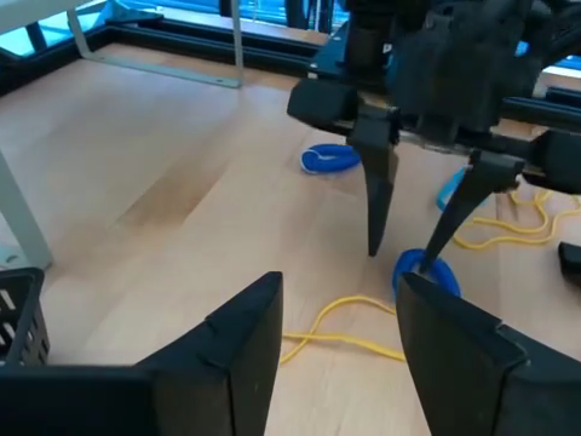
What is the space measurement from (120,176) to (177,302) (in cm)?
15.0

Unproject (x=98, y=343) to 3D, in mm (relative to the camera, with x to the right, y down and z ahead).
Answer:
(-112, 73, 229)

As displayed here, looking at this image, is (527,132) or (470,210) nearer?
(470,210)

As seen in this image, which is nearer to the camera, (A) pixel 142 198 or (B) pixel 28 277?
(B) pixel 28 277

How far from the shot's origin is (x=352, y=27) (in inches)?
17.46

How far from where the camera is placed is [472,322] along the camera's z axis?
0.239 feet

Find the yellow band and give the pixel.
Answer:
[343,326]

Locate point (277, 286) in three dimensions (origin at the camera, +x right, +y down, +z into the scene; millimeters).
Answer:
(-3, 16, 95)

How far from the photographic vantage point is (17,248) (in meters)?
0.28

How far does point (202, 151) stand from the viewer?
1.236 feet

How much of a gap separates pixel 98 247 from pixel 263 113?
233 millimetres

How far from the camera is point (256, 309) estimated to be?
7.9 centimetres

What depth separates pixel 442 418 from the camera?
3.04 inches

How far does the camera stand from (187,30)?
56.8 cm

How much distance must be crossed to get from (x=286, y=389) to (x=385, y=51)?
39.8 cm

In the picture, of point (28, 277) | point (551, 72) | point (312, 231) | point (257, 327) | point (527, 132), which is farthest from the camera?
point (551, 72)

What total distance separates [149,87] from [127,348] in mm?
343

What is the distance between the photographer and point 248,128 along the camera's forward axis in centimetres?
41.0
